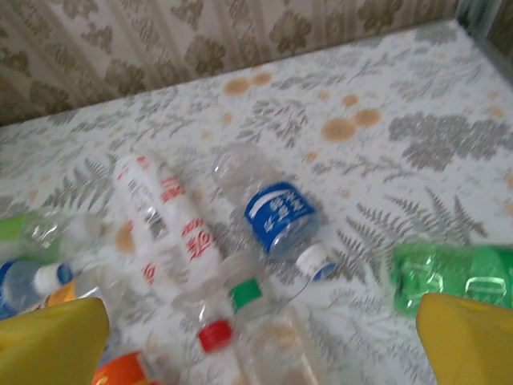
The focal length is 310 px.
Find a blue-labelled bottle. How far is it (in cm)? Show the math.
Position in the image: (284, 220)
Opposite edges: (252, 230), (301, 194)
Apparent span = sqrt((301 - 252)^2 + (230 - 194)^2) = 61 px
Physical span ≈ 5.6 cm
Depth = focal length * physical span / apparent span = 310 * 5.6 / 61 = 28.5 cm
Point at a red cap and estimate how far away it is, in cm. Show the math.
Position in the image: (214, 336)
Opposite edges: (210, 324), (221, 347)
Apparent span = sqrt((221 - 210)^2 + (347 - 324)^2) = 25 px
Physical span ≈ 2.2 cm
Depth = focal length * physical span / apparent span = 310 * 2.2 / 25 = 27.3 cm
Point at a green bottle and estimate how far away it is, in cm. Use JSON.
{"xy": [476, 273], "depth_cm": 21.9}
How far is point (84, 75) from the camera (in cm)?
51.2
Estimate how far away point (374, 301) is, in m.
0.278
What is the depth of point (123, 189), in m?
0.352
